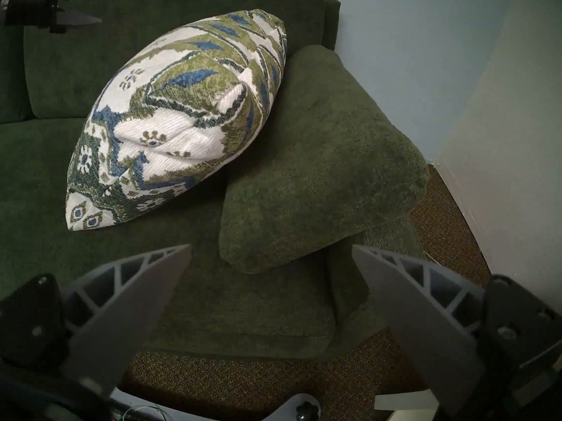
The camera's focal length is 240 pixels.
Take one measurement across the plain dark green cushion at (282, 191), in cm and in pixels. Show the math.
Actual size: about 28.6 cm
Edge pixels: (219, 246), (379, 109)
Size in the image = sqrt((379 - 219)^2 + (246 - 109)^2) = 211 px
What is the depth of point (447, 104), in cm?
116.3
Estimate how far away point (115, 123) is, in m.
0.258
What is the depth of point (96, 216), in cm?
38.9
